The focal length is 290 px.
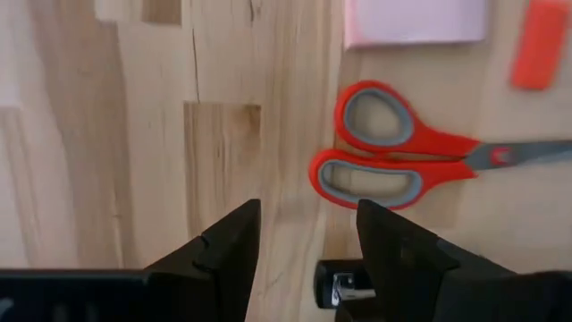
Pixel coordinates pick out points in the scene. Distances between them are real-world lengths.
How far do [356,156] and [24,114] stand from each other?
182 millimetres

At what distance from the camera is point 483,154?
0.570 ft

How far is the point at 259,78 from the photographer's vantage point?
0.157 meters

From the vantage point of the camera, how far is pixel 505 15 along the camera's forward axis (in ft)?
0.518

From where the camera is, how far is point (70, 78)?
15.0 cm

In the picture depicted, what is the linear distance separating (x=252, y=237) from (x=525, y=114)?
0.183 meters

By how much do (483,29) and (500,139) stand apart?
0.068 meters

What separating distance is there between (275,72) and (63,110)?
115mm

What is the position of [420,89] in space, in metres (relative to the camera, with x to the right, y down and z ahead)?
(0.076, -0.042, 0.164)

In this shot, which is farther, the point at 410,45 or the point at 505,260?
the point at 505,260

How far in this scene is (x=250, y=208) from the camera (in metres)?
0.094

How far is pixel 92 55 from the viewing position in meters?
0.148

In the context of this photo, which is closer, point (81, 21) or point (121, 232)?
point (81, 21)

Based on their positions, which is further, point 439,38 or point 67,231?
point 67,231

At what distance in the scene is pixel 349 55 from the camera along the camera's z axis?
0.157 m

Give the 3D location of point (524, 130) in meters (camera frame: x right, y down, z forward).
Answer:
(0.144, -0.020, 0.174)

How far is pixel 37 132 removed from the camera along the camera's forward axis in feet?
0.508

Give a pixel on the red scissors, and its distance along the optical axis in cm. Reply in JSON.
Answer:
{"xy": [392, 154], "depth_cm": 17.1}
